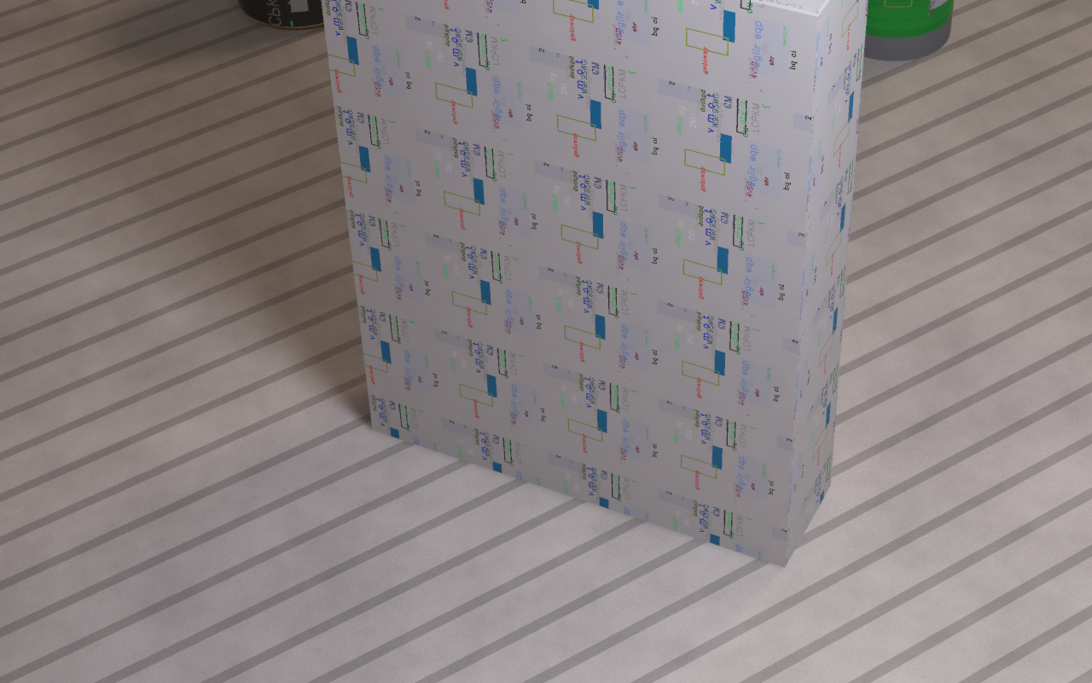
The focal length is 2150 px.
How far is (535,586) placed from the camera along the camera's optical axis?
0.902m

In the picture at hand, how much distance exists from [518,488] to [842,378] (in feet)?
0.535

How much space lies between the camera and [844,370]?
99.5cm

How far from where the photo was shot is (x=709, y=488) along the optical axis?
2.936 ft

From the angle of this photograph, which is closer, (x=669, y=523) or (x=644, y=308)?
(x=644, y=308)

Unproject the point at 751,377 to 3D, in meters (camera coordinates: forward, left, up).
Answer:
(0.844, -0.080, -0.014)

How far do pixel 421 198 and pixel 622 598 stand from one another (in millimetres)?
186

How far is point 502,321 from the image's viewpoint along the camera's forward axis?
35.03 inches

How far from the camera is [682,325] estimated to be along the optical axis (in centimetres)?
84.3

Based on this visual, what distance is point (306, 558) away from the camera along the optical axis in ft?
3.011

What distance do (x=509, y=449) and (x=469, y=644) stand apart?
9.8 centimetres

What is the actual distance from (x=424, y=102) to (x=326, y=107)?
0.344 m

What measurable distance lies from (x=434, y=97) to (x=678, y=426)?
16.9 cm

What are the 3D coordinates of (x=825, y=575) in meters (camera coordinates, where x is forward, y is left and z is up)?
(0.901, -0.117, -0.098)

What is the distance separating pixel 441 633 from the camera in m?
0.884

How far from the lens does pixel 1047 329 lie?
1012 millimetres

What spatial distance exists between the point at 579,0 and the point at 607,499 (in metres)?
0.251

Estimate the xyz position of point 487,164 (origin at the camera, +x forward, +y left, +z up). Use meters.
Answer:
(0.838, 0.023, 0.069)

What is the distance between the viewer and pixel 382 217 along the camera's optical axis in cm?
88.4
